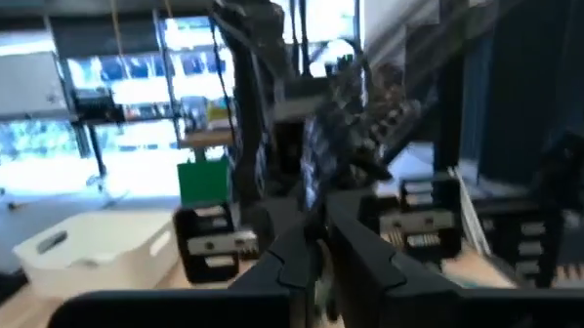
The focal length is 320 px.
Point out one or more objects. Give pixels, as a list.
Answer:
- greenish strip [320,295]

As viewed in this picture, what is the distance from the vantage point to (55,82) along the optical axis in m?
3.012

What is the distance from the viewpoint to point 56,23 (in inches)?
111.19

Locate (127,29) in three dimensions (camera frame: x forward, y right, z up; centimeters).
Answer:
(283.6, -147.1, 119.9)

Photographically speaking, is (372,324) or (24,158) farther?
(24,158)

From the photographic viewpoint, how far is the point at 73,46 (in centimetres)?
287.6

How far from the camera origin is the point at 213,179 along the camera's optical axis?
1780 millimetres

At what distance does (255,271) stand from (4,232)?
3600mm

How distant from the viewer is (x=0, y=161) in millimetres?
3236

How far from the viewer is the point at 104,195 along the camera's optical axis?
3126 mm

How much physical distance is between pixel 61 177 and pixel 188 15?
215.0 cm

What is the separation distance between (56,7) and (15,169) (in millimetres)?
1732

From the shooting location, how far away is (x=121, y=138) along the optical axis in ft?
10.330

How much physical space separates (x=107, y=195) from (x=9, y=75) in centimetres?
144.3

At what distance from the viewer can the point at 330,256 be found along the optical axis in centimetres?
9.4

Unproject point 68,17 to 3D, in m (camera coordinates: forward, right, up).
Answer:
(2.789, -1.962, 1.291)

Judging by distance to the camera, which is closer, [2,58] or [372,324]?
[372,324]

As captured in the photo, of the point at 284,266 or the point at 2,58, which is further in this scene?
the point at 2,58
